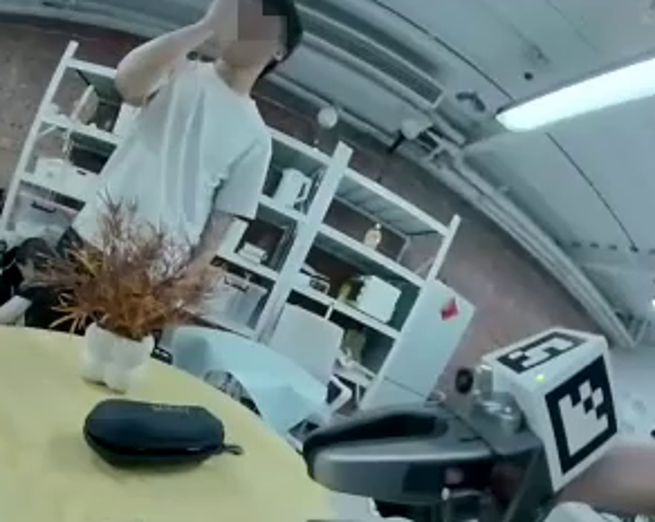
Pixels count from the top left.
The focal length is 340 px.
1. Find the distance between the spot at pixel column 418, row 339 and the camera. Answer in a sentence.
In camera coordinates, the spot at pixel column 418, row 339 has a depth of 2.5 m.
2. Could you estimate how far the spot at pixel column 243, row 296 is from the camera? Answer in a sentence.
The camera sees the spot at pixel column 243, row 296 at a depth of 2.1 m.
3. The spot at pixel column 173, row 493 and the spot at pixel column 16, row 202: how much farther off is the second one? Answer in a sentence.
The depth offset of the spot at pixel column 16, row 202 relative to the spot at pixel column 173, row 493 is 1.4 m.
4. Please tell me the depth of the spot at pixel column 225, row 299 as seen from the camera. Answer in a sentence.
Relative to the camera, the spot at pixel column 225, row 299 sits at a depth of 2.1 m.
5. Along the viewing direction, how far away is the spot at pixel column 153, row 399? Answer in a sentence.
The distance from the camera to the spot at pixel column 153, row 399 is 0.4 m.
